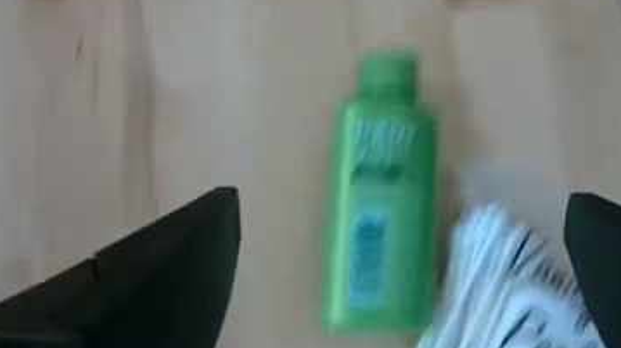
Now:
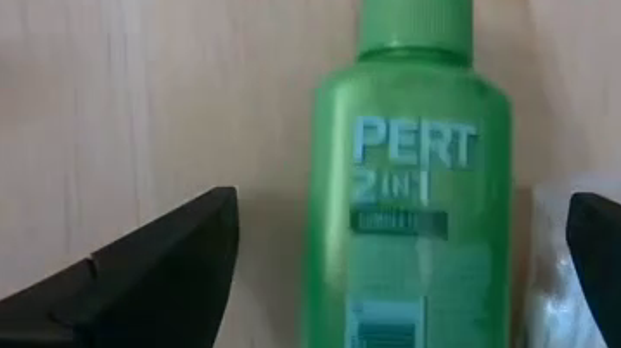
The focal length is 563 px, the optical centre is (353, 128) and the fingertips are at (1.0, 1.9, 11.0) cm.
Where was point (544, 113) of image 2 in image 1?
[463, 126]
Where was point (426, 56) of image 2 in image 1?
[392, 94]
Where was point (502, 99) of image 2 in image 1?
[431, 116]
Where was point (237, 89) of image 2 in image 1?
[296, 109]
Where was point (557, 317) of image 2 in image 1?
[466, 231]
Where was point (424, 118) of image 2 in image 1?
[391, 124]
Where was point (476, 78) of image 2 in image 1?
[418, 106]
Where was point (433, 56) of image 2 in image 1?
[396, 94]
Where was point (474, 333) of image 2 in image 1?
[415, 229]
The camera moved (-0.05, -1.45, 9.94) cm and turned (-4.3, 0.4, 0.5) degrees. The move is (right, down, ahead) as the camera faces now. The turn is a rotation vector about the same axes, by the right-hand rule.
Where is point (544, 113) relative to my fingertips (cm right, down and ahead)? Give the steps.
In image 1: (463, 126)
Lens distortion: small
Without the rotation = (463, 126) rotated by (4.3, -0.4, -0.5) degrees = (459, 83)
Disparity in x = 459 - 544 = -85 px
Pixels from centre = 459 - 353 = 106 px
Depth = (focal length * move right - pixels from centre * move ahead) / disparity = (563 * (-0.05) - 106 * 9.94) / (-85) = (-28.15 - 1053.64) / (-85) = -1081.79 / (-85) = 12.7 cm
Right of the camera = (x - centre x) * depth / focal length = (544 - 353) * 12.7 / 563 = 4.3 cm
Down from the camera = (y - centre y) * depth / focal length = (113 - 128) * 12.7 / 563 = -0.3 cm
Offset = (right, down, depth) - fingertips = (4.3, -0.3, 12.7) - (1.0, 1.9, 11.0) = (3.3, -2.2, 1.7) cm
Would closing now pinch that exact spot? no
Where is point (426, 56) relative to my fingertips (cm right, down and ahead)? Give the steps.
In image 1: (392, 94)
Lens distortion: small
Without the rotation = (392, 94) rotated by (4.3, -0.4, -0.5) degrees = (388, 51)
Disparity in x = 388 - 426 = -38 px
Pixels from centre = 388 - 353 = 35 px
Depth = (focal length * move right - pixels from centre * move ahead) / disparity = (563 * (-0.05) - 35 * 9.94) / (-38) = (-28.15 - 347.9) / (-38) = -376.05 / (-38) = 9.9 cm
Right of the camera = (x - centre x) * depth / focal length = (426 - 353) * 9.9 / 563 = 1.3 cm
Down from the camera = (y - centre y) * depth / focal length = (56 - 128) * 9.9 / 563 = -1.3 cm
Offset = (right, down, depth) - fingertips = (1.3, -1.3, 9.9) - (1.0, 1.9, 11.0) = (0.3, -3.2, -1.1) cm
Would closing now pinch that exact spot? no
